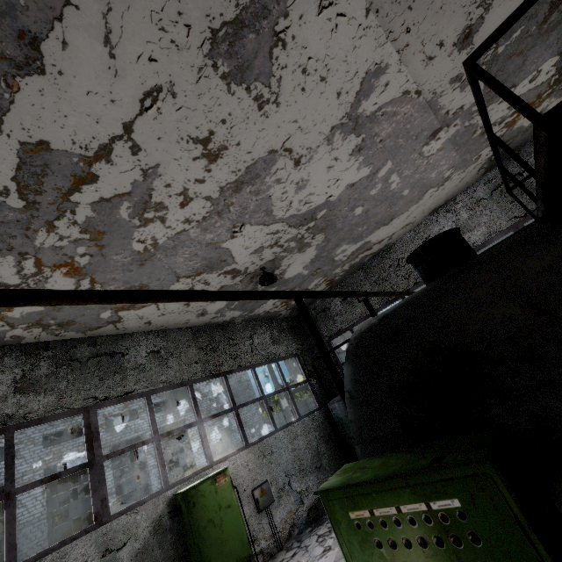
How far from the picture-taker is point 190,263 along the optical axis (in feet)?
22.0

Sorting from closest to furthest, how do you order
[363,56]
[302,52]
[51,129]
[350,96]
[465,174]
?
[51,129] < [302,52] < [363,56] < [350,96] < [465,174]

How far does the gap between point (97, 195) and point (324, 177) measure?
419cm

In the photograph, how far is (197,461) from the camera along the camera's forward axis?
95.9 feet

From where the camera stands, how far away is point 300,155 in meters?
5.20

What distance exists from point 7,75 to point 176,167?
195 cm

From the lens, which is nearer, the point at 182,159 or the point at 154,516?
the point at 182,159

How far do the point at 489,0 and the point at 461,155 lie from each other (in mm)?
3873

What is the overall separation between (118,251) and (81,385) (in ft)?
13.0

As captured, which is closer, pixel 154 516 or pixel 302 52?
pixel 302 52

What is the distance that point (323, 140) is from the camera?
510cm

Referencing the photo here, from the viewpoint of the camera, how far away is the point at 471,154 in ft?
24.9

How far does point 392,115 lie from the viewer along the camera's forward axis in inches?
207

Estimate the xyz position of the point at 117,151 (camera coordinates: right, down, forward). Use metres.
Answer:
(-2.22, -1.76, 3.81)

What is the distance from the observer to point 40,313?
19.8 ft

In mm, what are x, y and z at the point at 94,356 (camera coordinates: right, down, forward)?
(-4983, 2005, 7504)

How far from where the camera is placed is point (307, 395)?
2259 inches

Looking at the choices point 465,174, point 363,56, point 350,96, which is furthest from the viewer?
point 465,174

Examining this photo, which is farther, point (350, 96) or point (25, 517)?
point (25, 517)

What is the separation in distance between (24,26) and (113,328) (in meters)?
6.87

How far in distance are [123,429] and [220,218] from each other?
2947 centimetres

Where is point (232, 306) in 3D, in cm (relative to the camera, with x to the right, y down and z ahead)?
(-171, 88, 985)

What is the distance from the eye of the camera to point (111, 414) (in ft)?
88.2
